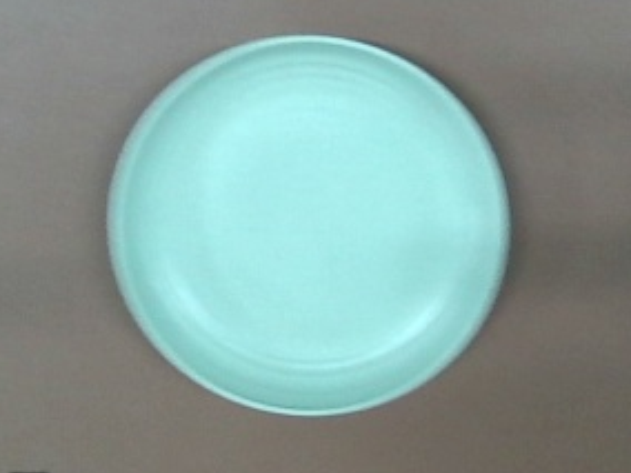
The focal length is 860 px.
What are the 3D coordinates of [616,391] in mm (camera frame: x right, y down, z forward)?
(171, 88, 483)

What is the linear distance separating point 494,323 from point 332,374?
0.307 ft

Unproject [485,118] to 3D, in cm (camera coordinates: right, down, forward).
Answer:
(8.9, -6.2, 44.6)

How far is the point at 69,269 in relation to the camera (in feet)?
1.568

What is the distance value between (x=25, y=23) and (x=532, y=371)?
330mm

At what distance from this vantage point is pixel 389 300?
46.9 centimetres

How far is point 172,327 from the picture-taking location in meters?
0.464

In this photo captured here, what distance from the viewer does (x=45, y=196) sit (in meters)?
0.468

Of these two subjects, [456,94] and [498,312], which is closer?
[456,94]

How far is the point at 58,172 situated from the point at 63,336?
0.093m

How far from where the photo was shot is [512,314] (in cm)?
47.3

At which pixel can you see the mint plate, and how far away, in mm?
(309, 225), 461 mm

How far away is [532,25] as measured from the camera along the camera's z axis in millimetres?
433

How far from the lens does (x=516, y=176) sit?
17.83 inches

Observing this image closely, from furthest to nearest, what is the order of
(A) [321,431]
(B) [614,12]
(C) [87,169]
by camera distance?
(A) [321,431] > (C) [87,169] > (B) [614,12]

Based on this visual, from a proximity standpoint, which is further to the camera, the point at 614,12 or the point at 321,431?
the point at 321,431

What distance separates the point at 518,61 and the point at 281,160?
0.439ft

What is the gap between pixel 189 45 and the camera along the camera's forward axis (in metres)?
0.443
